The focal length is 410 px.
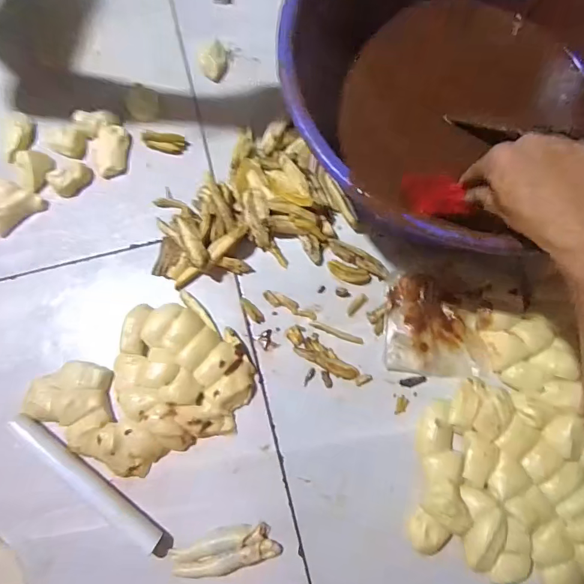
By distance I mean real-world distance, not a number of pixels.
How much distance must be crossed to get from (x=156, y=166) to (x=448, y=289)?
1.317ft

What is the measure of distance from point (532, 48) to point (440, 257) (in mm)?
296

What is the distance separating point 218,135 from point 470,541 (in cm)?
57.5

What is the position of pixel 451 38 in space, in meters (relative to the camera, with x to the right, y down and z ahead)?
(0.206, -0.325, 0.557)

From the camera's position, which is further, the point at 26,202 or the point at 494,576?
the point at 26,202

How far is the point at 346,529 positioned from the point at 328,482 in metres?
0.05

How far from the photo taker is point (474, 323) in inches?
18.92

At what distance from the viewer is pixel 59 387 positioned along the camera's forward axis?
444mm

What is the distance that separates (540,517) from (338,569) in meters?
0.22

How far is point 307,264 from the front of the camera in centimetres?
50.6

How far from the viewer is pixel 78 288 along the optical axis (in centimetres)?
51.5

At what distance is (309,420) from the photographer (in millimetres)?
459

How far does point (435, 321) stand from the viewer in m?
0.49

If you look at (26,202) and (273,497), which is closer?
(273,497)

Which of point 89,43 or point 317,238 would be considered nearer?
point 317,238

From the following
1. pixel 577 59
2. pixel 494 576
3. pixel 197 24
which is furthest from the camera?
pixel 197 24

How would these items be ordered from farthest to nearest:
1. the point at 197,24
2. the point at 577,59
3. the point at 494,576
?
the point at 197,24 → the point at 577,59 → the point at 494,576

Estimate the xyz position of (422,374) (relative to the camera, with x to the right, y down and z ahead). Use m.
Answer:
(0.151, 0.096, 0.464)

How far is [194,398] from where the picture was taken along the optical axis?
448mm

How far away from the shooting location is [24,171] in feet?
1.77

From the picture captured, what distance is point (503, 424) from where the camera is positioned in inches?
17.08

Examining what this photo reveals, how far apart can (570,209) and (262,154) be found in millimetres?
355

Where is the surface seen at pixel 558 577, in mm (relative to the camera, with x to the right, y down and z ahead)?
(279, 299, 402)
